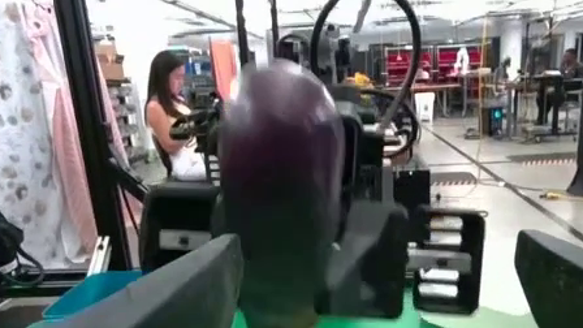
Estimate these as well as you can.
How far is pixel (202, 116) located from the eggplant at pixel (283, 208)? In m, please.

2.18 m.

How far is pixel (155, 283) located from pixel (558, 172)? In m, please.

4.97 m.

How far is pixel (571, 54) located from pixel (463, 109)? In m, please.

1.37 m.

How far is pixel (121, 267) located from pixel (247, 244)? In m, please.

0.69 m.

